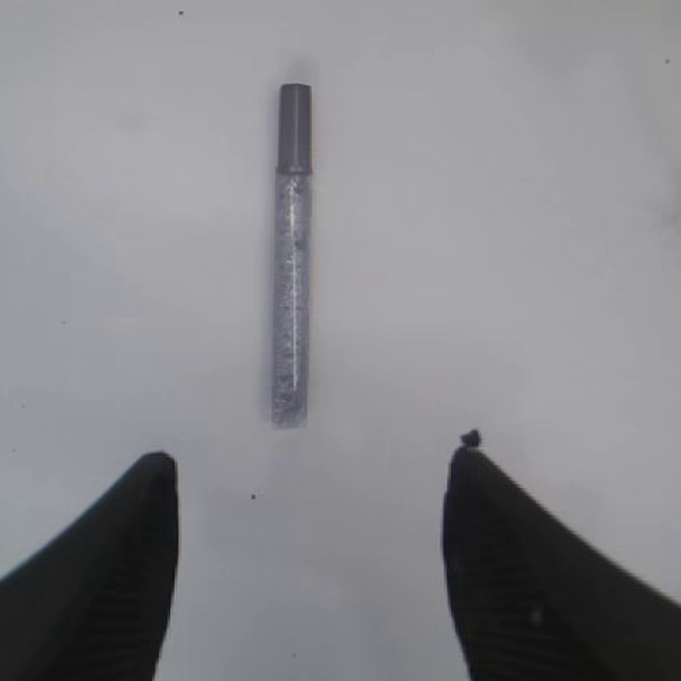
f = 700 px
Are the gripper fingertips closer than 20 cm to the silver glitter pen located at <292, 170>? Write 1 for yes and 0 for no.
1
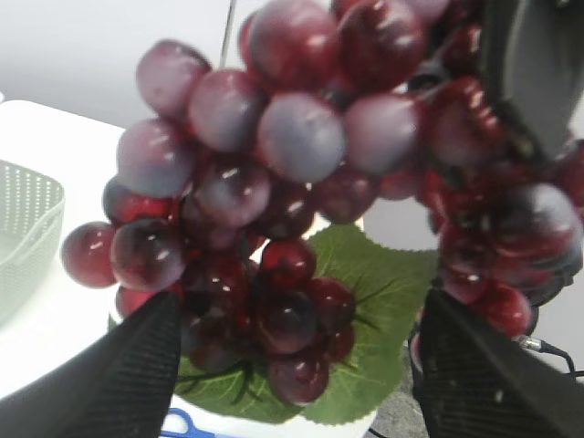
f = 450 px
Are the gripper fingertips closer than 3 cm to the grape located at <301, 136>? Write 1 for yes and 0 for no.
0
